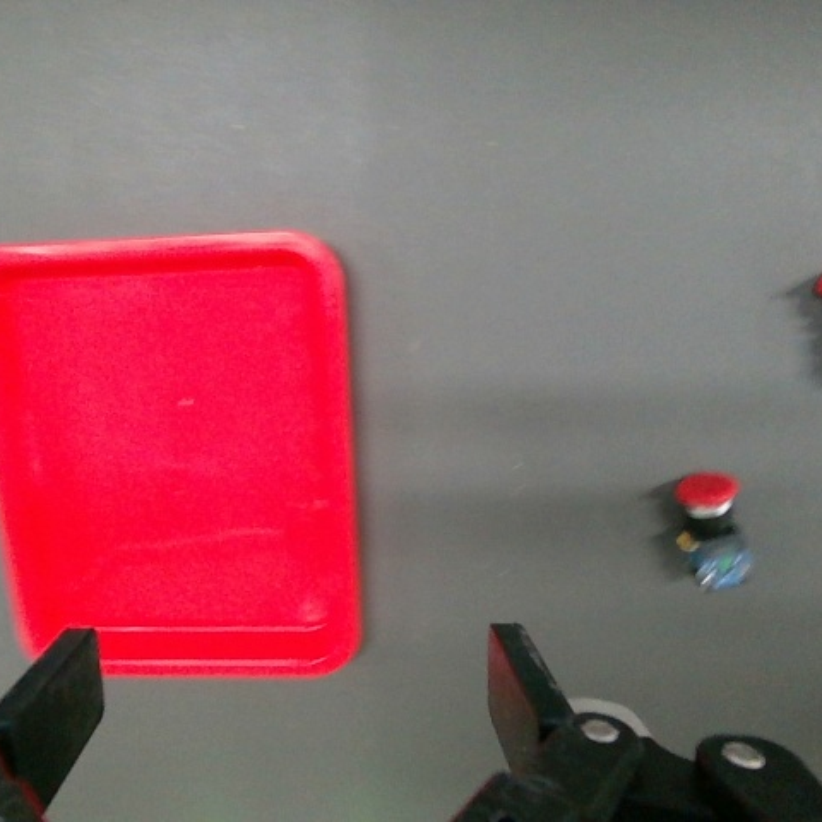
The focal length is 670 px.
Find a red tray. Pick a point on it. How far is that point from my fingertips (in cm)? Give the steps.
Where the fingertips would meet: at (297, 669), depth: about 16.4 cm
Red tray: at (160, 381), depth: about 48.4 cm
Forward = object depth - fingertip depth = 48.4 - 16.4 = 32.0 cm
Right of the fingertips: about -12.0 cm
Down from the fingertips: about -8.9 cm
Total distance = sqrt(forward^2 + right^2 + down^2) = sqrt(32.0^2 + (-12.0)^2 + (-8.9)^2) = 35.3 cm
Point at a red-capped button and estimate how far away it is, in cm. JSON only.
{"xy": [701, 488], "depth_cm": 46.2}
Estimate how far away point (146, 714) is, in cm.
56.4
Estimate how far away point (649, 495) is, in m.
0.485
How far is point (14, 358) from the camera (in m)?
0.485
